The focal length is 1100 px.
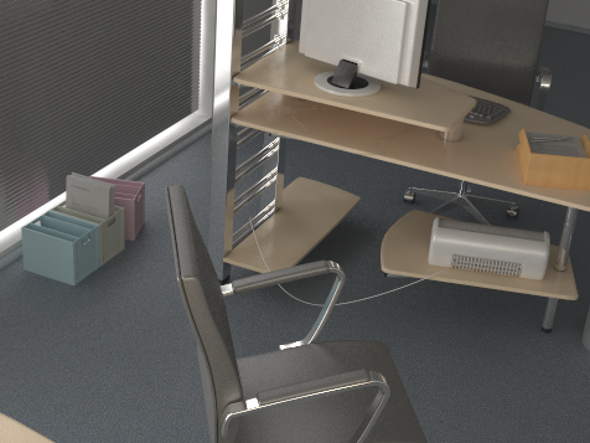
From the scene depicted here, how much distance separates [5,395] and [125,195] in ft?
4.12

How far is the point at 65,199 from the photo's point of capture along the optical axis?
16.2 feet

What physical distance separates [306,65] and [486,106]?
739 mm

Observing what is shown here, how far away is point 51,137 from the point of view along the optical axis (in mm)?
4733

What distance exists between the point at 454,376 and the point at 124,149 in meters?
2.13

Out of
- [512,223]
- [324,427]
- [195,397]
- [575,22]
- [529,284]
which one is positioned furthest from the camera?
[575,22]

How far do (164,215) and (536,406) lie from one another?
6.40ft

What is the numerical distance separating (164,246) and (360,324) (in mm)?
981

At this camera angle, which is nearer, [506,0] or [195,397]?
[195,397]

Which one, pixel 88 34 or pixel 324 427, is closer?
pixel 324 427

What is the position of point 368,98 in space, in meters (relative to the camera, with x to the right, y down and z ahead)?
(0.26, -0.44, 3.96)

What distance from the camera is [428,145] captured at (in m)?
4.02

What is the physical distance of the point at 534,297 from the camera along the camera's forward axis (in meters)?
4.57

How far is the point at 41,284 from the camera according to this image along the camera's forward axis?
4374mm

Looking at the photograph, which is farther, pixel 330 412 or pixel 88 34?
pixel 88 34

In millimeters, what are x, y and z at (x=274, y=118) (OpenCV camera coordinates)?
(-77, -384, 4154)

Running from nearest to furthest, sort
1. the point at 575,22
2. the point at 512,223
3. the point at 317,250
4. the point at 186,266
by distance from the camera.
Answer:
the point at 186,266 → the point at 317,250 → the point at 512,223 → the point at 575,22

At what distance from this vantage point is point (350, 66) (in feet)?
13.2

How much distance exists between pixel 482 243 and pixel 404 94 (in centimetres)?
62

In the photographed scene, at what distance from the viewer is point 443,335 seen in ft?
13.9

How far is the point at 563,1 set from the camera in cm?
802

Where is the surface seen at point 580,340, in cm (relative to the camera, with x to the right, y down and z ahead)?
(112, 47, 428)

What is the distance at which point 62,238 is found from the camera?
438 cm
